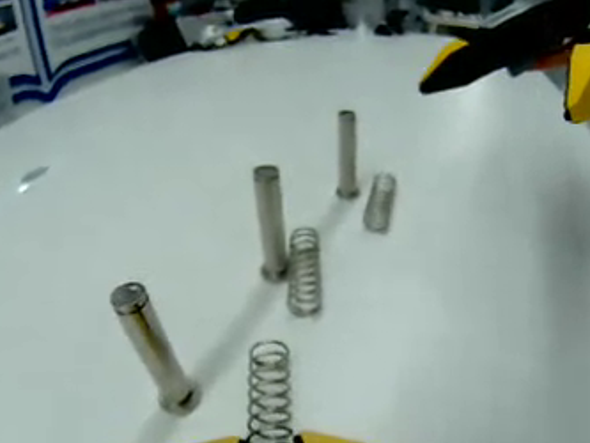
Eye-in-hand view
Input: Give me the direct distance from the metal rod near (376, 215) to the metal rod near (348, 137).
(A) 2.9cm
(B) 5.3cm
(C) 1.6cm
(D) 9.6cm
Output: B
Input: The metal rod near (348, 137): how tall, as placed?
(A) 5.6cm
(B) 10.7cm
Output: A
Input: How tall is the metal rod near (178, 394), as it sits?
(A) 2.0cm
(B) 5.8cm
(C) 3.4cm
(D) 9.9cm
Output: B
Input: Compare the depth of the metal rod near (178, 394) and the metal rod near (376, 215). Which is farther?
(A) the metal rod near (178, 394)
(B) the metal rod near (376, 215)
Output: B
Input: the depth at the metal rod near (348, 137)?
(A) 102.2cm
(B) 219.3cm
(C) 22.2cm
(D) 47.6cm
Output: C
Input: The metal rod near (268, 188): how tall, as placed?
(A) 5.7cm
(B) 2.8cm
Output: A
